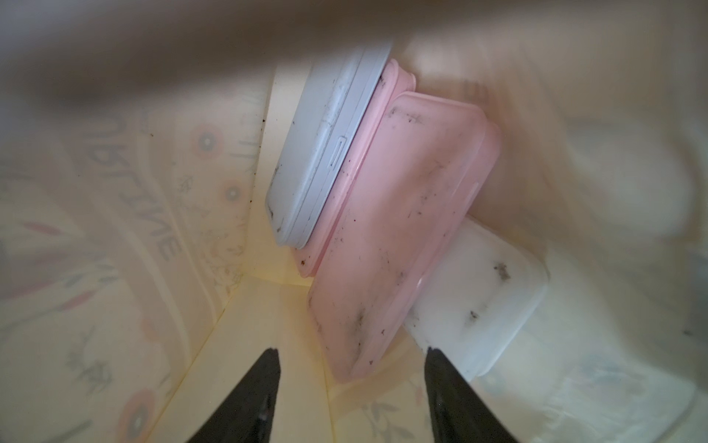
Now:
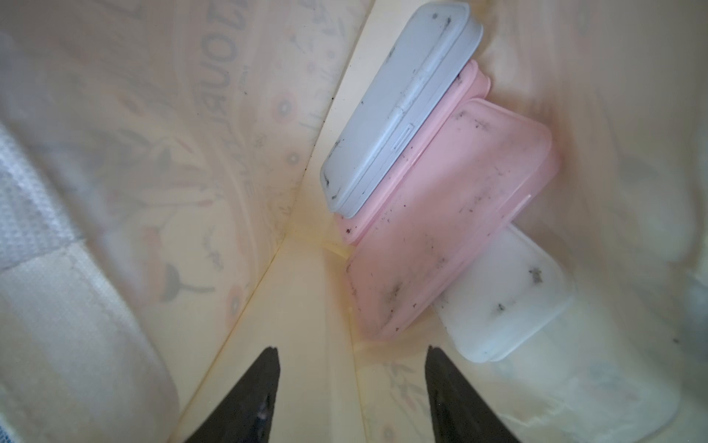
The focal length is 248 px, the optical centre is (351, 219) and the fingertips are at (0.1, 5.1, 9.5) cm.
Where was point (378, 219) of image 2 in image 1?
[332, 241]
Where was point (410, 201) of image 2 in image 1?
[359, 214]
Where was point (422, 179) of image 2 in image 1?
[366, 190]
